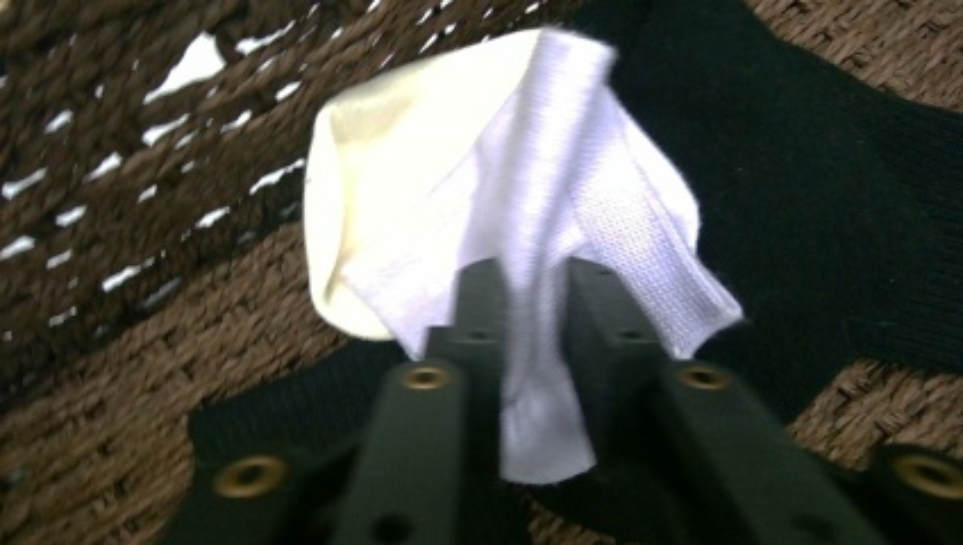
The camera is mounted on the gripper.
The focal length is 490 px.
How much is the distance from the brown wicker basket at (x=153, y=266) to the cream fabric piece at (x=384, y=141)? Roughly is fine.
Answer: 8cm
